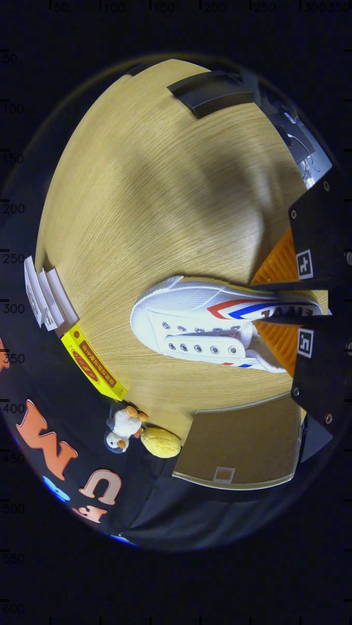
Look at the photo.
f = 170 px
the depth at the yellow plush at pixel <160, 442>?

The camera is 51.1 cm from the yellow plush at pixel <160, 442>.

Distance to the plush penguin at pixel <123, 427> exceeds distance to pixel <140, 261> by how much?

Looks like 28.9 cm.

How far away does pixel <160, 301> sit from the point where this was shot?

Estimated at 15.2 cm.

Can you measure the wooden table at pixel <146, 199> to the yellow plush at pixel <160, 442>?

They're about 70.9 cm apart.

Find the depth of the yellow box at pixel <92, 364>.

It's roughly 39.1 cm from the lens.

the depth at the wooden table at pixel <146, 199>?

Roughly 14.2 cm from the viewpoint.

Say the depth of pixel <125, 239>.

The camera is 17.8 cm from pixel <125, 239>.

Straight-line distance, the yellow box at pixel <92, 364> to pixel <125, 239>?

approx 36.1 cm

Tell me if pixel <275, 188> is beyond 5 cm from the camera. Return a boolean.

true

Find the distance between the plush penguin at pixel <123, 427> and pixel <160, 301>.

Close to 56.3 cm.

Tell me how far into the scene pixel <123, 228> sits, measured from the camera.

It's roughly 17.1 cm from the lens.

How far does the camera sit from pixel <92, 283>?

Estimated at 25.2 cm.

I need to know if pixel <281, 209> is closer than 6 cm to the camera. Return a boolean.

false

